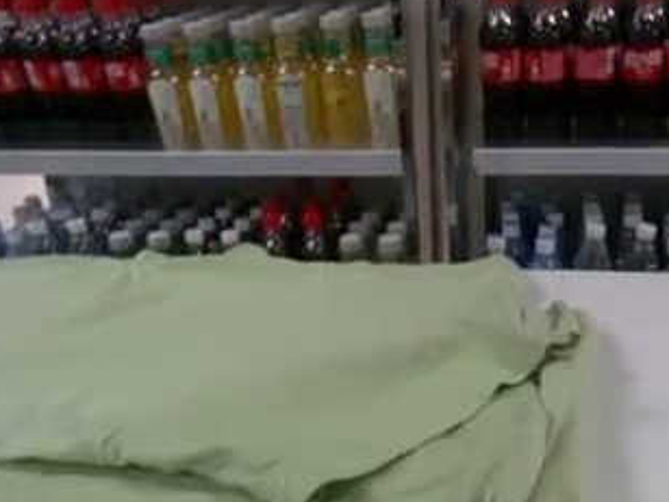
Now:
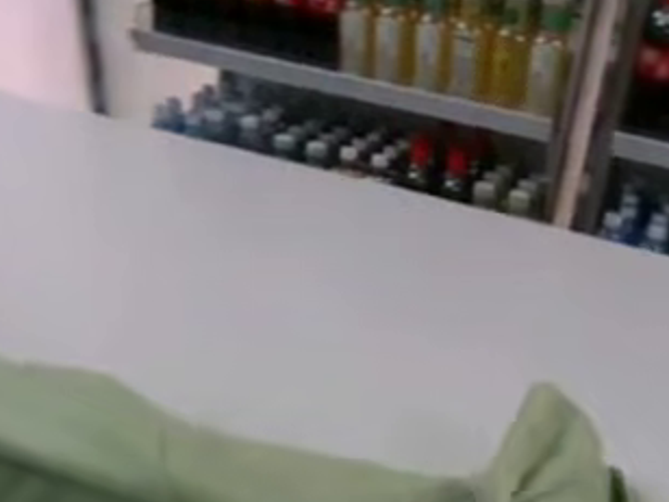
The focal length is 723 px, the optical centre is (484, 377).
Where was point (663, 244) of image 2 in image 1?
[556, 257]
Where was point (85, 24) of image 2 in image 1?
out of view
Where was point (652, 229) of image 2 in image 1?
[541, 243]
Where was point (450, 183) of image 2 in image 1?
[312, 243]
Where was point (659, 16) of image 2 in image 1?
[491, 16]
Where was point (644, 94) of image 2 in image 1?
[495, 102]
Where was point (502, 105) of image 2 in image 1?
[349, 147]
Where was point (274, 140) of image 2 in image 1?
[110, 239]
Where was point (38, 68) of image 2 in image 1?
out of view
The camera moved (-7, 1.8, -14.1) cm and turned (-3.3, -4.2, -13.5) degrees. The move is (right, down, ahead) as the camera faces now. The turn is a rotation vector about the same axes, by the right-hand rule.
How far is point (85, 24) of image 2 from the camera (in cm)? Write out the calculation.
Match in image 1: out of view, so can't triangulate
Depth by eye ≈ 135.6 cm
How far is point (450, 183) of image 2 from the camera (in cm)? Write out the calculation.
Match in image 1: (312, 243)
Lens distortion: small
With the camera's turn undone = (312, 243) rotated by (3.3, 4.2, 13.5) degrees = (405, 171)
Parallax in x = 405 − 450 = -45 px
Pixels from centre = 405 − 484 = -79 px
Depth = (focal length × move right − pixels from centre × move ahead) ÷ parallax = (723 × (-7) − (-79) × (-14.1)) ÷ (-45) = (-5061 − 1113.9) ÷ (-45) = -6174.9 ÷ (-45) = 137.2 cm
